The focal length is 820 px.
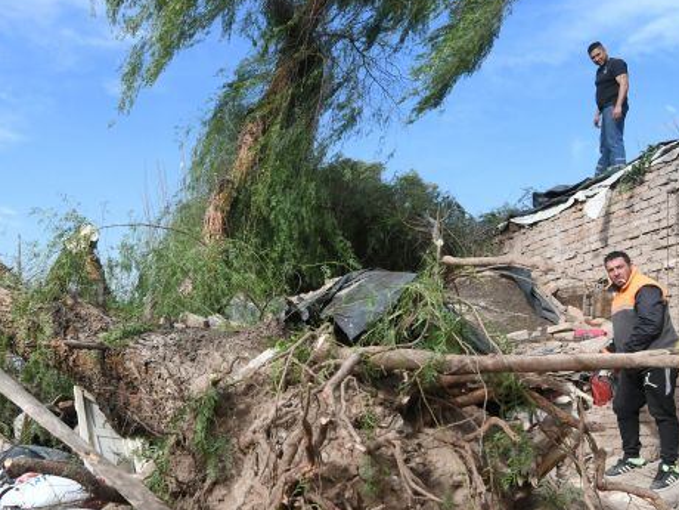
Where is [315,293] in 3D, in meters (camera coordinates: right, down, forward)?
(-0.16, 0.24, 5.14)

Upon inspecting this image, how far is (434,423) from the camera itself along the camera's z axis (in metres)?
4.65

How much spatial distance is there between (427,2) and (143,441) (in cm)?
851

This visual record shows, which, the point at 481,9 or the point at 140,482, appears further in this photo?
the point at 481,9

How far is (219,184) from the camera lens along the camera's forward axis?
1111 centimetres

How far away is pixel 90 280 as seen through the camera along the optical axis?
22.2ft

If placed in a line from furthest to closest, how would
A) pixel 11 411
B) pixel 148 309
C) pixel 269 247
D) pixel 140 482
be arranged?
1. pixel 269 247
2. pixel 11 411
3. pixel 148 309
4. pixel 140 482

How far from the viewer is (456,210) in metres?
14.8

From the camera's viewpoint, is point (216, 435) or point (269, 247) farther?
point (269, 247)

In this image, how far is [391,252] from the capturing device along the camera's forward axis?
45.1 feet

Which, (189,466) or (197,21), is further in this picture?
(197,21)

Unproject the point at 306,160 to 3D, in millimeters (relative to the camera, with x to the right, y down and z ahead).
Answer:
(-475, -1322, 11620)

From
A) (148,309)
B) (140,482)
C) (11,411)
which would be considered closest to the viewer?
(140,482)

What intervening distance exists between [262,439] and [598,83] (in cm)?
918

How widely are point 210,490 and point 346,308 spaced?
1.28m

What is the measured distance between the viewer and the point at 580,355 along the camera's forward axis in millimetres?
4396

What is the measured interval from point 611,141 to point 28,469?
384 inches

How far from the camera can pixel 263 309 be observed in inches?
228

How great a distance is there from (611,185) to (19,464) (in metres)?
8.98

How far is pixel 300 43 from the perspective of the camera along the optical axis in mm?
11634

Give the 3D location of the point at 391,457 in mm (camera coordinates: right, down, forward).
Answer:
(264, 1032, 4200)

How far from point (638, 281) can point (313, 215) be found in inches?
207

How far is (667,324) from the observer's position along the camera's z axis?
6.94 metres
